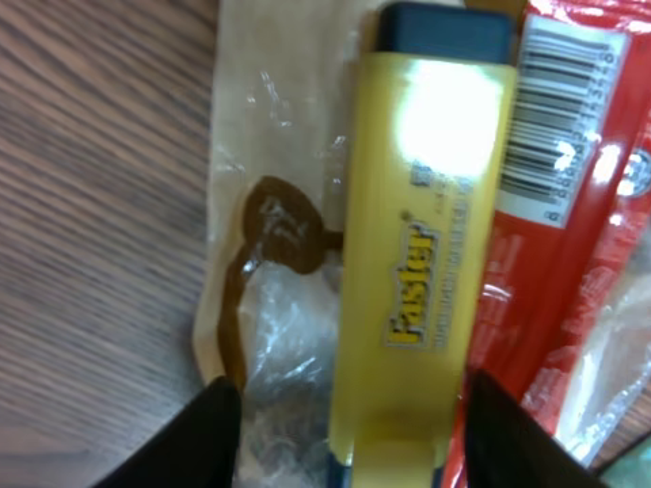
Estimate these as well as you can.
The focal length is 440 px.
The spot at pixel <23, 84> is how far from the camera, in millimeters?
108 mm from the camera.

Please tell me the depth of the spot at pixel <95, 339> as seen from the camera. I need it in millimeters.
The spot at pixel <95, 339> sits about 130 mm away.

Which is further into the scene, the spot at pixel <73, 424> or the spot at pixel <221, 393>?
I'd go with the spot at pixel <73, 424>.

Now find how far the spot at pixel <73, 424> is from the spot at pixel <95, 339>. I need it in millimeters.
Straight line: 32 mm.

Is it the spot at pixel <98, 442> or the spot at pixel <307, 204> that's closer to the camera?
Should be the spot at pixel <307, 204>.

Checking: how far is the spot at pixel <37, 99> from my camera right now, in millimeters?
109 mm from the camera.

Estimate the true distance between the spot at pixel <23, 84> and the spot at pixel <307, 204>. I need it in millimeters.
I get 77 mm.

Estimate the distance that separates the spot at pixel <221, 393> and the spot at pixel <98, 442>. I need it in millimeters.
It's about 85 mm.

